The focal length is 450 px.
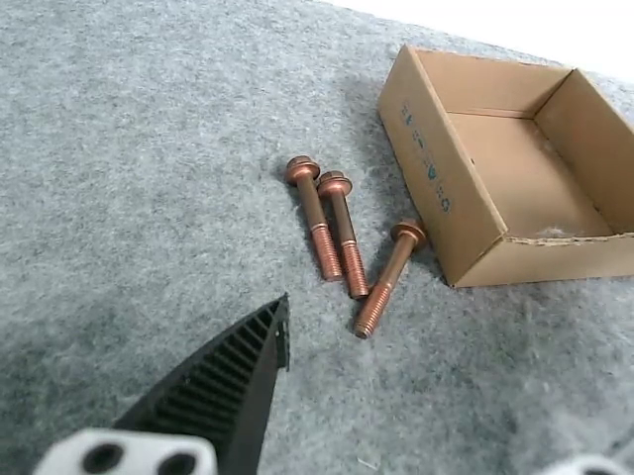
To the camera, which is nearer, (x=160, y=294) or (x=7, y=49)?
(x=160, y=294)

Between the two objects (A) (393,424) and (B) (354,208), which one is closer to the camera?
(A) (393,424)

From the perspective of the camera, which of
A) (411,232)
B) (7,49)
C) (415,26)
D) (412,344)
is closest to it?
(412,344)

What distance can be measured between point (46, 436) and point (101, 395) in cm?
2.2

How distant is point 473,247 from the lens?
0.227 m

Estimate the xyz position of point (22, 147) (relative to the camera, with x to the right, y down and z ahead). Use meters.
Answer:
(-0.153, -0.047, 0.233)

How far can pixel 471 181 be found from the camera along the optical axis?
22.8 centimetres

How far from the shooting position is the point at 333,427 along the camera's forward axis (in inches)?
7.36

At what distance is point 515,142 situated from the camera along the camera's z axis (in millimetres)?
348

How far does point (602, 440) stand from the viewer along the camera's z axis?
215 mm

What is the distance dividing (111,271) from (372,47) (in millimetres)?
294

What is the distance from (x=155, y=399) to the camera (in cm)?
8.7

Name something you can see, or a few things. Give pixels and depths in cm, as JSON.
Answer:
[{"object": "bolts", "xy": [341, 237], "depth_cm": 23.9}, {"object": "box", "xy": [446, 188], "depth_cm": 24.7}]

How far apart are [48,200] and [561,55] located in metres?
0.495

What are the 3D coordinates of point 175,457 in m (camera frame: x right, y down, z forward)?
(-0.023, 0.035, 0.072)

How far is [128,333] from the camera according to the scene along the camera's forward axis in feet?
0.620

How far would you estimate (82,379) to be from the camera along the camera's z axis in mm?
174

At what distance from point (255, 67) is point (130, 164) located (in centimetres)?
13.1
